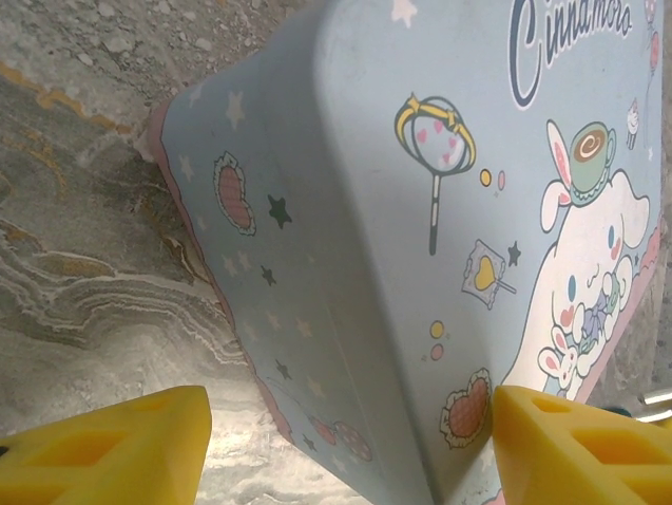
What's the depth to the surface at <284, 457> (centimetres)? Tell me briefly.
15.0 centimetres or so.
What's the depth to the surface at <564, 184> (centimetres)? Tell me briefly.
10.8 centimetres or so.
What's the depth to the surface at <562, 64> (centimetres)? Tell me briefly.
9.7 centimetres or so.
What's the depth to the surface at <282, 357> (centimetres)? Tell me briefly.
10.6 centimetres or so.
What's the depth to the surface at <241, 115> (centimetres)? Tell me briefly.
6.9 centimetres or so.
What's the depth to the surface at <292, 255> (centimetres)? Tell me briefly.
7.7 centimetres or so.
